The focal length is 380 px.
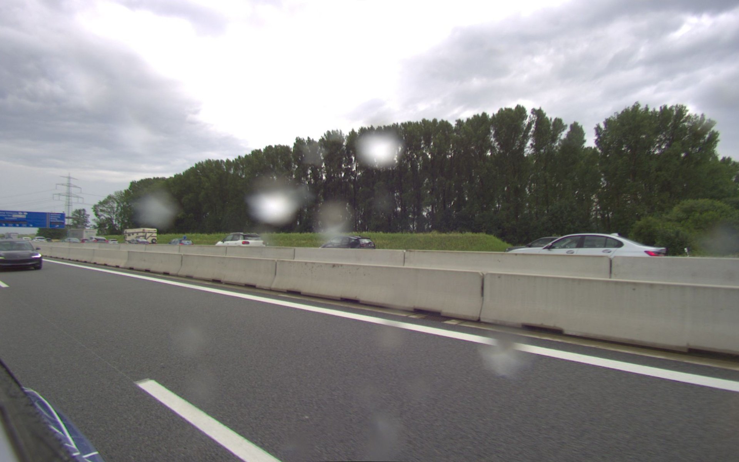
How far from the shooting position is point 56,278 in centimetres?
1471

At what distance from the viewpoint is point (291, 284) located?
9.94 m

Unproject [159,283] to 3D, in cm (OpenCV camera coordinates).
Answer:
(-671, 172, 1259)

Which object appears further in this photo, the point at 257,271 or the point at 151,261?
the point at 151,261

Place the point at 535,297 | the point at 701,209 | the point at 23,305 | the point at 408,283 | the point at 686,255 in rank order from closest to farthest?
the point at 535,297
the point at 408,283
the point at 23,305
the point at 686,255
the point at 701,209

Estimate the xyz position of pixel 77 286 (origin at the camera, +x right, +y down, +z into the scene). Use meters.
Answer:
(-9.07, 1.75, 12.17)

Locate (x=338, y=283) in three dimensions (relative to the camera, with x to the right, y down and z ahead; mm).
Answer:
(-578, 1207, 8873)

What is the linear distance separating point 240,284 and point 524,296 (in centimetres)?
828

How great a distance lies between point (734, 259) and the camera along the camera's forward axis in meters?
7.69

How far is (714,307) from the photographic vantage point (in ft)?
15.2

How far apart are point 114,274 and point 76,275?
4.23 feet

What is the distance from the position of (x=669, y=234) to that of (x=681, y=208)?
25.0 m

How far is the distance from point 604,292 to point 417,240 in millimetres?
48981

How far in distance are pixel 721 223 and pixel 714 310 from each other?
235 feet

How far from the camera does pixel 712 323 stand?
4.59 m

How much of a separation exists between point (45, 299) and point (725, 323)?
43.4 feet

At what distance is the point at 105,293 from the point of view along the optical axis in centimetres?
1050

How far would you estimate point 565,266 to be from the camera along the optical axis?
9.73 meters

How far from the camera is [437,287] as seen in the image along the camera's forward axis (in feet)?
23.4

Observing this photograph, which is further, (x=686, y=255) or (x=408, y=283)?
(x=686, y=255)

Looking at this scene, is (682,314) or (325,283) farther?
(325,283)

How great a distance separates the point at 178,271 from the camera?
14.5 meters

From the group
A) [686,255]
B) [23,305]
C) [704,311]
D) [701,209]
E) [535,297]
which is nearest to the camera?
[704,311]
